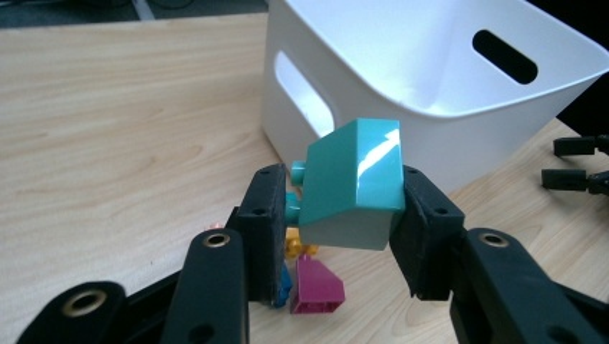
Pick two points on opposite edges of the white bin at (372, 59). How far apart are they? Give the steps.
Actual size ≈ 24.5 cm
Edges: (265, 96), (578, 96)
Size in the image = 578 - 265 = 313 px
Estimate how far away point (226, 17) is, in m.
0.457
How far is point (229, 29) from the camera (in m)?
0.441
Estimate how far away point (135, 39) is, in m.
0.382
